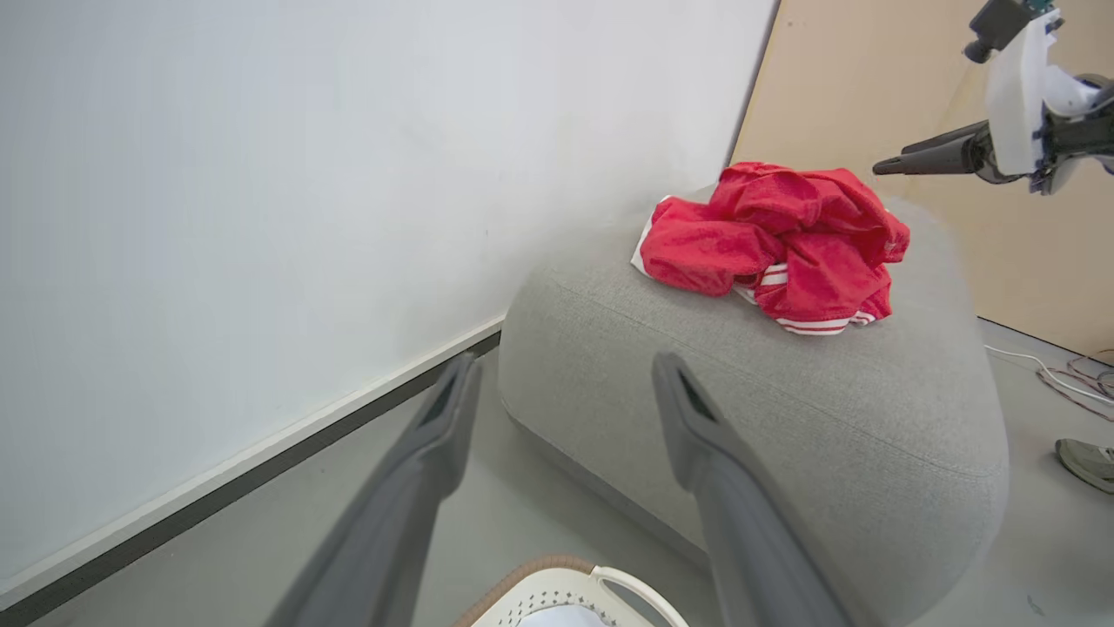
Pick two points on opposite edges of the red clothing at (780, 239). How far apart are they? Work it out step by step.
True size: about 13.7 cm
Endpoints: (756, 303), (806, 171)
Apparent size = sqrt((806 - 756)^2 + (303 - 171)^2) = 141 px
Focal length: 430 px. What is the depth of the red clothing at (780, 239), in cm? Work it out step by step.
Distance = focal length * true size / apparent size = 430 * 13.7 / 141 = 41.8 cm
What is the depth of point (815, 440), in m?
0.387
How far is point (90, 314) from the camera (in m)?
0.371
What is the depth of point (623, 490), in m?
0.539
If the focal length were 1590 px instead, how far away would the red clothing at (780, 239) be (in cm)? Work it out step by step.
Distance = focal length * true size / apparent size = 1590 * 13.7 / 141 = 154.5 cm
